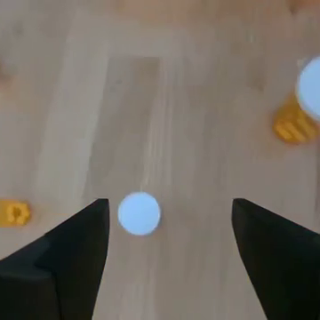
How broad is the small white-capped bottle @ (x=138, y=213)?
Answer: 2.6 cm.
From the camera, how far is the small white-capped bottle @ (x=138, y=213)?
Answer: 17.4 cm.
